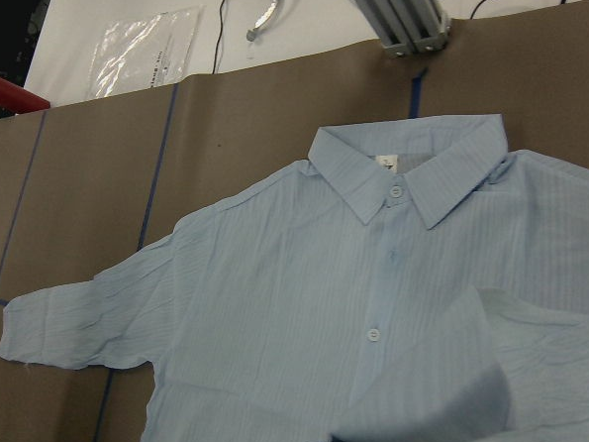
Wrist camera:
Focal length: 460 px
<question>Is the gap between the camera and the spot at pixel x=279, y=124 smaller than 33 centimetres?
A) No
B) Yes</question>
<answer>A</answer>
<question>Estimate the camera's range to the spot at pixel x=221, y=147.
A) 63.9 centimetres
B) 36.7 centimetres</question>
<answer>A</answer>
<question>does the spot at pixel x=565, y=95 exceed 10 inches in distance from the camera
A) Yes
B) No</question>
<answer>A</answer>
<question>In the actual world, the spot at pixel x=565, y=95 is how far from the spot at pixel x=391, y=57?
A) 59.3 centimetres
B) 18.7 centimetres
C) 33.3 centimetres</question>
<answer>B</answer>
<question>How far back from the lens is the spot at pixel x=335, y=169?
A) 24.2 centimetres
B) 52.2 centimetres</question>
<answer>B</answer>
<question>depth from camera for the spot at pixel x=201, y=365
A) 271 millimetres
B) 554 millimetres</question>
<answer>B</answer>
